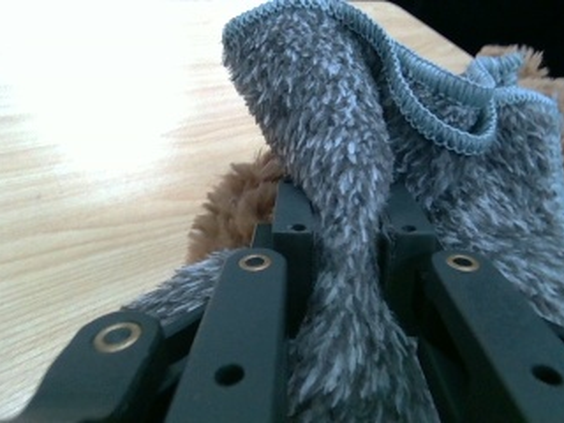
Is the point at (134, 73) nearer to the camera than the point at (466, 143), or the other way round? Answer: point at (466, 143)
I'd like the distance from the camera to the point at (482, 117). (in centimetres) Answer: 12
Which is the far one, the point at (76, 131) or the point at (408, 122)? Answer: point at (76, 131)
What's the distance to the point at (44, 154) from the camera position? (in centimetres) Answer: 24
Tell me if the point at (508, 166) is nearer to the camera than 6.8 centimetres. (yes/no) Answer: no
